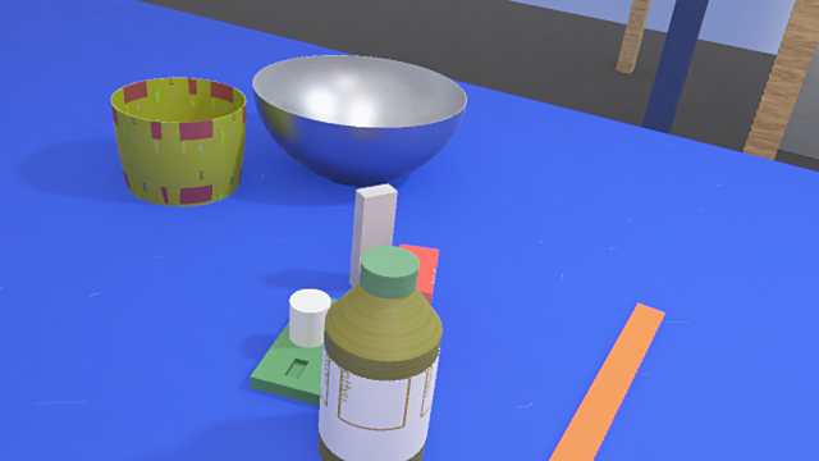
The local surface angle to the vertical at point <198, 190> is 8°.
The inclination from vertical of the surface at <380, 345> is 36°.
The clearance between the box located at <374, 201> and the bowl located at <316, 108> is 97 millimetres.
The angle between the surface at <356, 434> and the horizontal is 90°.
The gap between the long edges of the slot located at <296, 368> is 10 millimetres.
